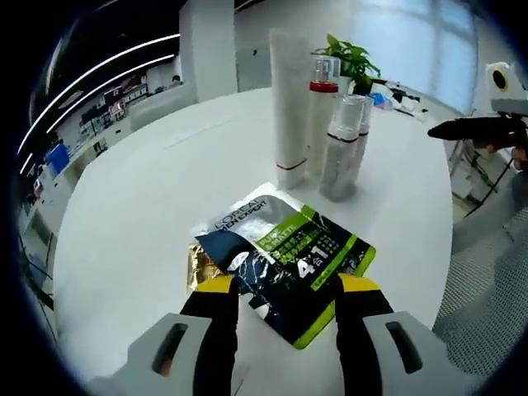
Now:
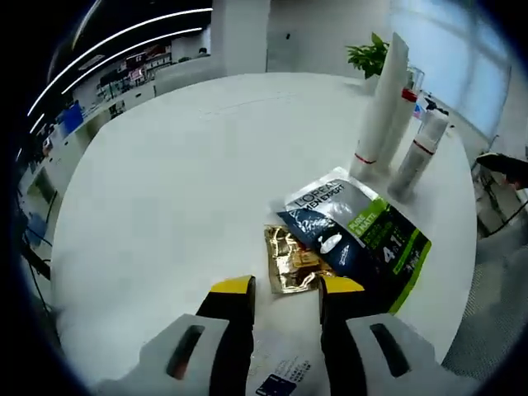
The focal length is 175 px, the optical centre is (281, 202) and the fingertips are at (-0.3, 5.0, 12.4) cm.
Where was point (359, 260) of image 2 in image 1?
[266, 277]
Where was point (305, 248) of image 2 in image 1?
[215, 267]
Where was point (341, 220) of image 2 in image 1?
[251, 237]
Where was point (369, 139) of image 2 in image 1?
[277, 143]
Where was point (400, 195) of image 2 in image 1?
[330, 196]
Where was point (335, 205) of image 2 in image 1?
[250, 222]
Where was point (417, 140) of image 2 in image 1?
[329, 131]
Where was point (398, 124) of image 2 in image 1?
[322, 121]
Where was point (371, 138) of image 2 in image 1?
[277, 141]
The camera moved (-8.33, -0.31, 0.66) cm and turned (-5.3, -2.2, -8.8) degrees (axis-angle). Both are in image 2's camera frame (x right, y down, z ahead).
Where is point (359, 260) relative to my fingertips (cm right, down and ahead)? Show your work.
Match in image 1: (266, 277)
Lens distortion: too large to triangulate
Depth by eye ≈ 13.6 cm
Right of the camera ≈ 6.8 cm
Down from the camera ≈ 5.0 cm
Offset = (right, down, depth) − fingertips = (6.8, 5.0, 13.6) − (-0.3, 5.0, 12.4) = (7.1, 0.0, 1.2) cm
Is that point where the fingertips would close? no
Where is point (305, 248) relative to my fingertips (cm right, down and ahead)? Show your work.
Match in image 1: (215, 267)
Lens distortion: too large to triangulate
Depth by eye ≈ 14.5 cm
Right of the camera = (x − centre x) × depth ÷ focal length = (305 − 281) × 14.5 ÷ 175 = 2.0 cm
Down from the camera = (y − centre y) × depth ÷ focal length = (248 − 202) × 14.5 ÷ 175 = 3.8 cm
Offset = (right, down, depth) − fingertips = (2.0, 3.8, 14.5) − (-0.3, 5.0, 12.4) = (2.3, -1.2, 2.1) cm
Is that point where the fingertips would close? no
